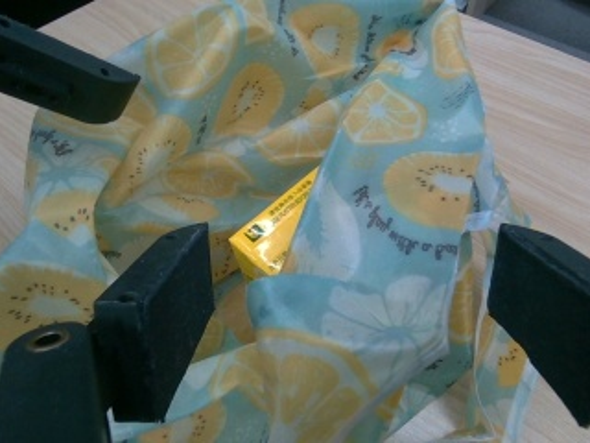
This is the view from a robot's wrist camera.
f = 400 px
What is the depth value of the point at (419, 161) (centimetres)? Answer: 15.1 centimetres.
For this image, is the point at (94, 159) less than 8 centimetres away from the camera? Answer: No.
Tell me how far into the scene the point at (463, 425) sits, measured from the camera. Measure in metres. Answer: 0.214 metres.
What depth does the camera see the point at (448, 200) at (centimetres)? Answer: 13.4 centimetres.
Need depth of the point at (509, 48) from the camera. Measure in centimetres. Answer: 38.9 centimetres.
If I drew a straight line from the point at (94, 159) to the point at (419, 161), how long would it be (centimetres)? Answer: 12.8 centimetres.
